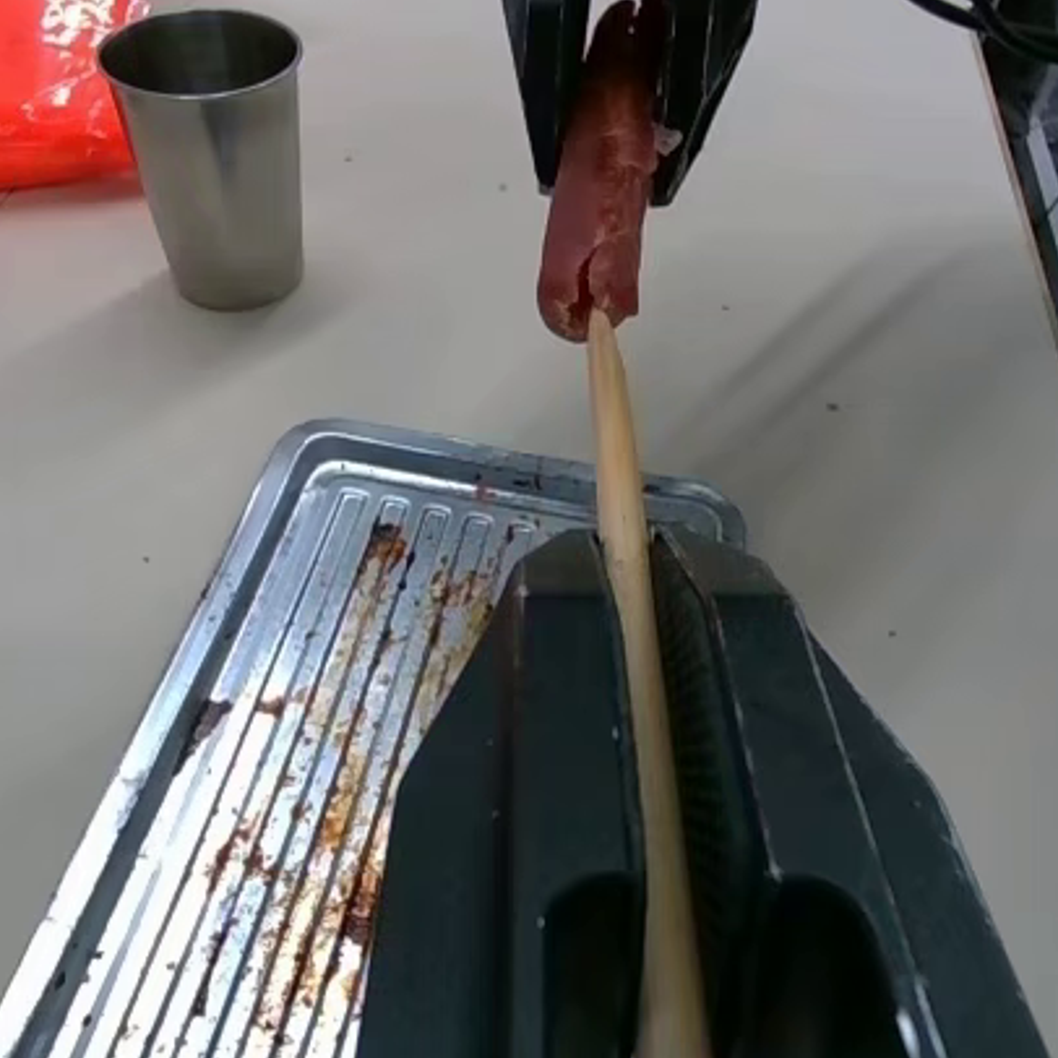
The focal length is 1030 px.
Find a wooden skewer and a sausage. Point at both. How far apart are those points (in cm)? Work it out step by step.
Wooden skewer: at (673, 1048), depth ≈ 6.4 cm
Sausage: at (603, 181), depth ≈ 15.0 cm
Difference across the image ≈ 8.2 cm
Depth difference = 15.0 − 6.4 = 8.6 cm
Total distance = √(difference across the image² + depth difference²) = √(8.2² + 8.6²) = 11.9 cm
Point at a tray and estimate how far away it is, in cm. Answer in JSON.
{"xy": [186, 983], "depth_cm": 20.8}
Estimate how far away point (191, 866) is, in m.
0.22
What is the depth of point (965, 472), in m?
0.33
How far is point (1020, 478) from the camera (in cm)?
32.7
